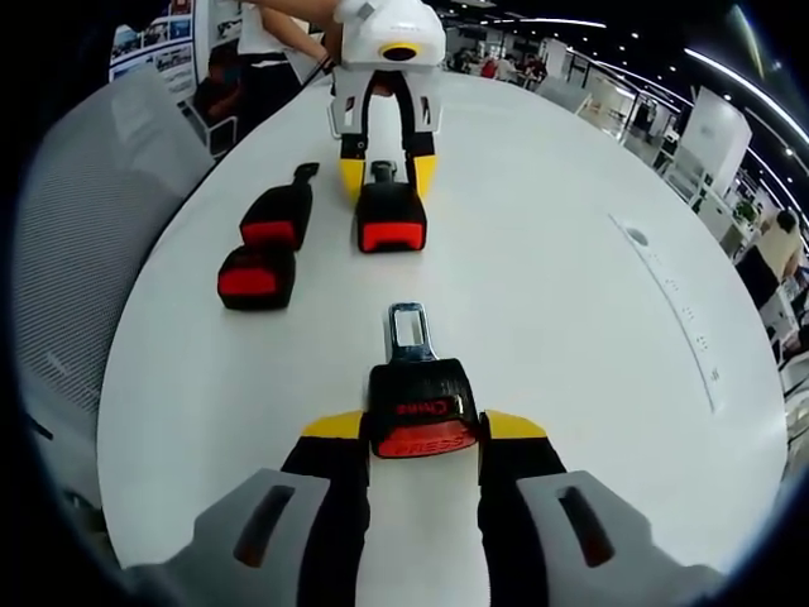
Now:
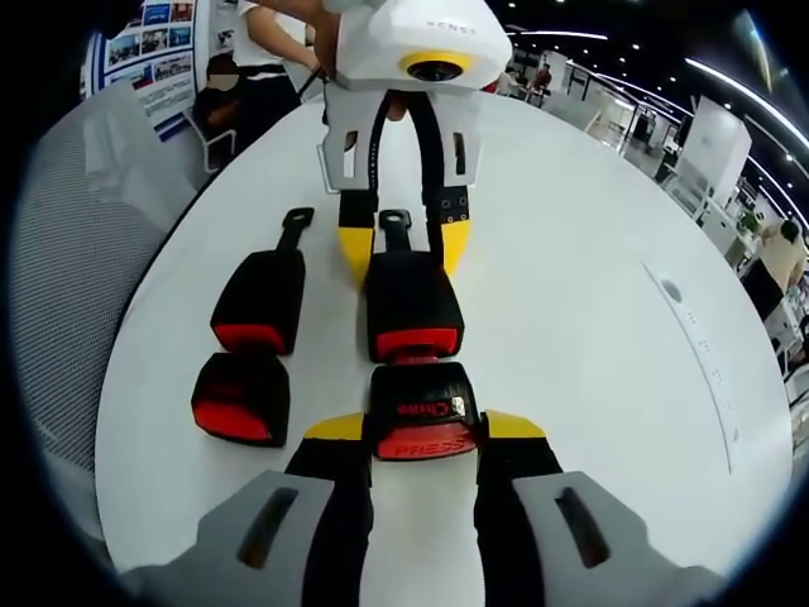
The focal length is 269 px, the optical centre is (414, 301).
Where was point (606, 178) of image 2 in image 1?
[585, 150]
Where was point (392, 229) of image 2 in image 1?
[380, 172]
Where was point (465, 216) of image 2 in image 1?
[432, 153]
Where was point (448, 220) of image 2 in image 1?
[419, 155]
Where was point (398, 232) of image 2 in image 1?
[385, 173]
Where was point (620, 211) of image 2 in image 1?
[594, 175]
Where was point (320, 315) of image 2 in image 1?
[322, 227]
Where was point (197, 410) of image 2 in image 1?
[222, 279]
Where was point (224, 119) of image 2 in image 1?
[225, 107]
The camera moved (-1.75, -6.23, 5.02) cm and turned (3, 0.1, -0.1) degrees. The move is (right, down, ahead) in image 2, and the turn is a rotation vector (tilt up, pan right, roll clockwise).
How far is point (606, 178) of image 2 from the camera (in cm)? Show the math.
In image 1: (585, 150)
Lens distortion: too large to triangulate
Depth ≈ 44.2 cm
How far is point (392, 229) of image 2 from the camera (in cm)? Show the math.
In image 1: (380, 172)
Lens distortion: too large to triangulate
Depth ≈ 21.2 cm
